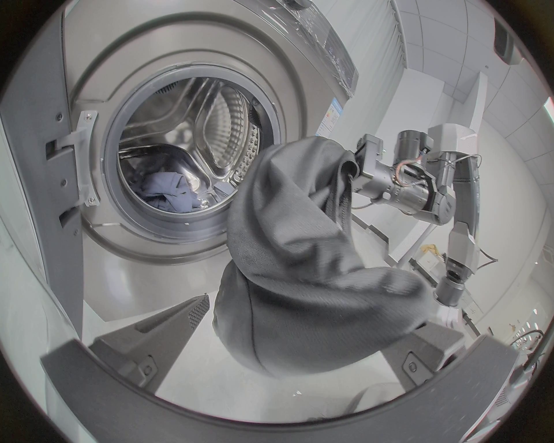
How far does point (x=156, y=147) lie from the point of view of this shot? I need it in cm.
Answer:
34.3 centimetres
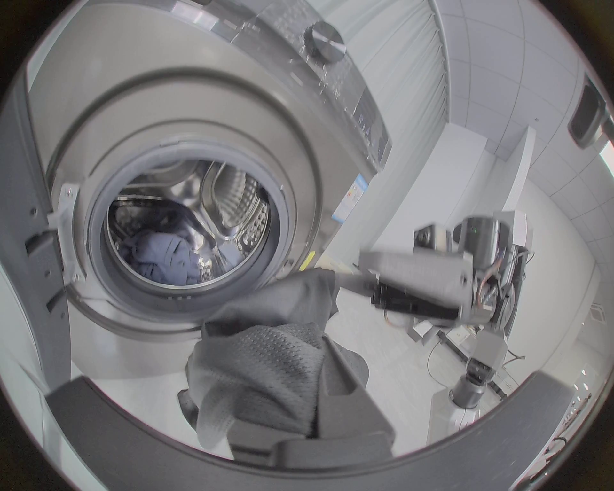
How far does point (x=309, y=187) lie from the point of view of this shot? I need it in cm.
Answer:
27.7 centimetres
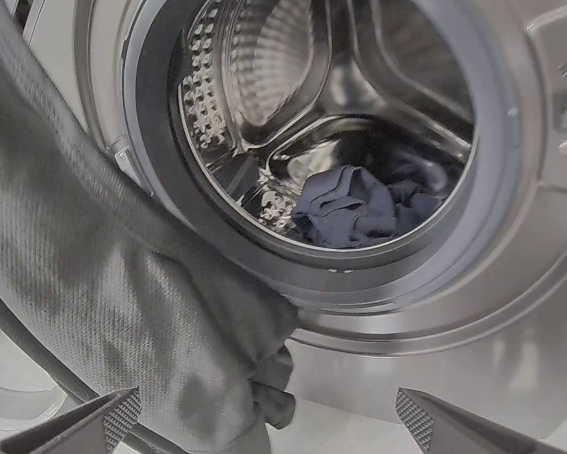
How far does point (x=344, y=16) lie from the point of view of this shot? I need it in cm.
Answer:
34.4 centimetres
